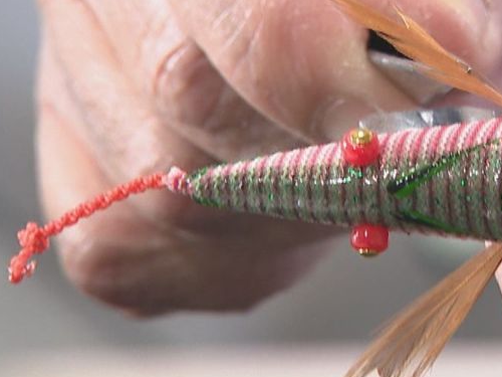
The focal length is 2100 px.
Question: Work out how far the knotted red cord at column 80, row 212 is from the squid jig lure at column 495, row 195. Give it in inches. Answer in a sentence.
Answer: The distance from the knotted red cord at column 80, row 212 to the squid jig lure at column 495, row 195 is 2.3 inches.

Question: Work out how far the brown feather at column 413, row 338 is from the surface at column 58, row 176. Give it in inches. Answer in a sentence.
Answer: The distance from the brown feather at column 413, row 338 to the surface at column 58, row 176 is 3.8 inches.

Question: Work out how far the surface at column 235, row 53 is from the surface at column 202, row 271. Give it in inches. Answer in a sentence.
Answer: The distance from the surface at column 235, row 53 to the surface at column 202, row 271 is 2.7 inches.

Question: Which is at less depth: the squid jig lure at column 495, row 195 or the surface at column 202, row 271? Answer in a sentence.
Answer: Between the surface at column 202, row 271 and the squid jig lure at column 495, row 195, the nearer to the camera turns out to be the squid jig lure at column 495, row 195.

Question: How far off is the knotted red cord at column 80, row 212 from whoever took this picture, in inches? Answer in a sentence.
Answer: The camera sees the knotted red cord at column 80, row 212 at a depth of 11.0 inches.

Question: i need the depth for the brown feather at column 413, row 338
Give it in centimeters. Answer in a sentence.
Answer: Relative to the camera, the brown feather at column 413, row 338 sits at a depth of 26.9 centimeters.

